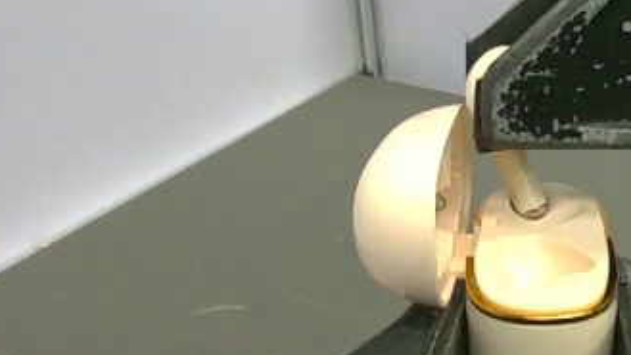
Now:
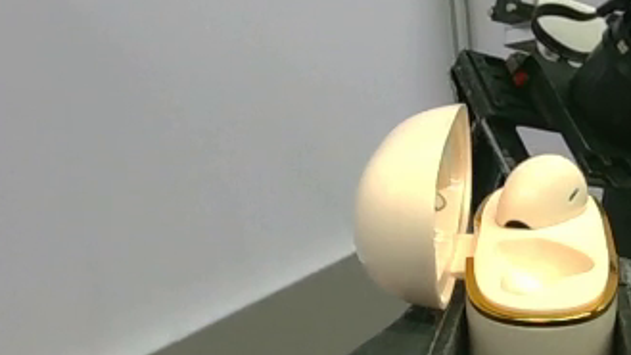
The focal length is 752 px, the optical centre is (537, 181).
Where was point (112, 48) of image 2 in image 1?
out of view
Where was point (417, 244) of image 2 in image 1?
moved
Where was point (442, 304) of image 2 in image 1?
on the gripper
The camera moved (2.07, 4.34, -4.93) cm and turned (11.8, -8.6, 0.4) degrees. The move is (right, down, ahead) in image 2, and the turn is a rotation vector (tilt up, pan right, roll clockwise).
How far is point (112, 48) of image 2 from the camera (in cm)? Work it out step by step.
Same point in image 1: out of view, so can't triangulate
Depth ≈ 67.9 cm
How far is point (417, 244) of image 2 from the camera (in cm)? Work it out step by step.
Same point in image 1: it moved, so can't triangulate
Depth ≈ 10.3 cm
